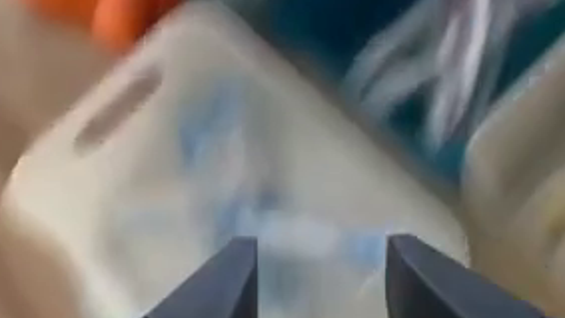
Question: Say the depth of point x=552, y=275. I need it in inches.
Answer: 10.7

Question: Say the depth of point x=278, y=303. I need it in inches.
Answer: 11.7

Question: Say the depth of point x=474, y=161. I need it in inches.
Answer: 9.9

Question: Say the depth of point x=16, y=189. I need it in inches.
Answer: 12.4

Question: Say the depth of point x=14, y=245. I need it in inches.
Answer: 15.8

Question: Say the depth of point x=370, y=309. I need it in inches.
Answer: 10.3

